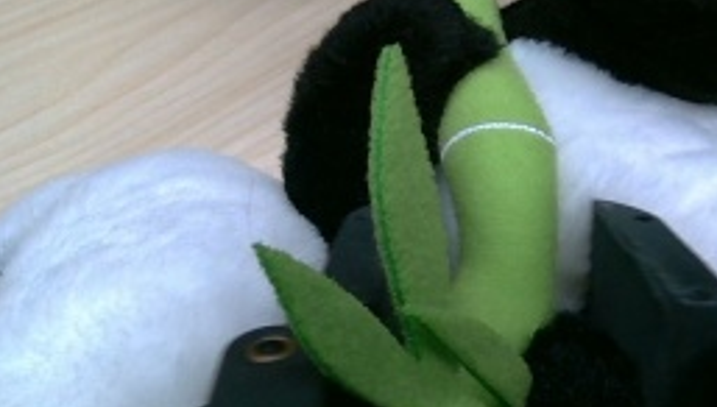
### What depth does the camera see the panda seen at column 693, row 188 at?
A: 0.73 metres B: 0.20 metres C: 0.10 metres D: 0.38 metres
C

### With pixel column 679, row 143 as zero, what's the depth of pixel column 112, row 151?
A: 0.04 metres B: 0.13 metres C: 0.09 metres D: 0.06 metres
B

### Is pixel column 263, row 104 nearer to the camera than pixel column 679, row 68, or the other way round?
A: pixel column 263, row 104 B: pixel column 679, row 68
B

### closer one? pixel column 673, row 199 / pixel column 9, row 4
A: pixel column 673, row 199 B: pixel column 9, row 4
A

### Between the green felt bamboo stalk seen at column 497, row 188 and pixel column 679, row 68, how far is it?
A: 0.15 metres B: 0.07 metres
B

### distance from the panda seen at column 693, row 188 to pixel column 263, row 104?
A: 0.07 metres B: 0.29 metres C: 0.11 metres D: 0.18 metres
D

